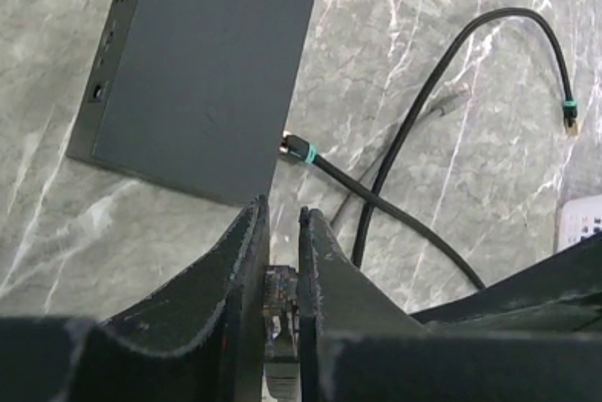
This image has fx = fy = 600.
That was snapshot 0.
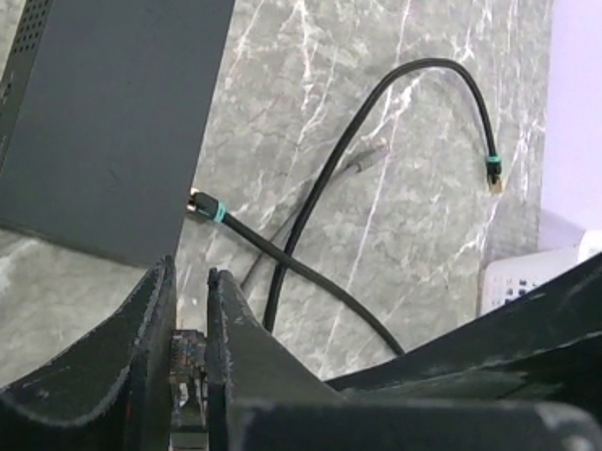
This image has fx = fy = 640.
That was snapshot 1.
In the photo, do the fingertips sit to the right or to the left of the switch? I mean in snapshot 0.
Right

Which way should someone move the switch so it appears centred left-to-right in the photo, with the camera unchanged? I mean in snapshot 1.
Right

